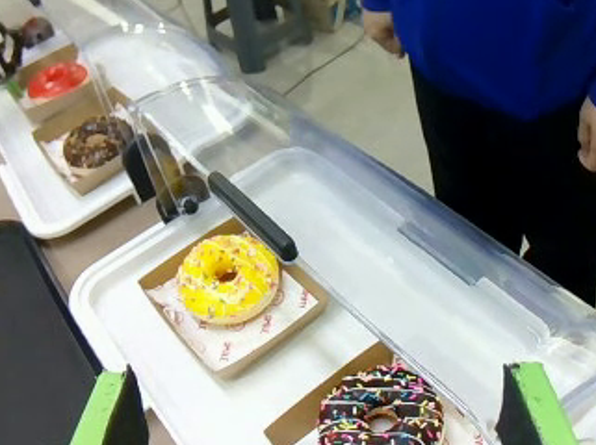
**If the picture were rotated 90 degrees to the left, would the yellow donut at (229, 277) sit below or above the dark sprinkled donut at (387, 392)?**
below

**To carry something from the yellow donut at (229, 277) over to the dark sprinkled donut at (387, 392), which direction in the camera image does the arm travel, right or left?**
right

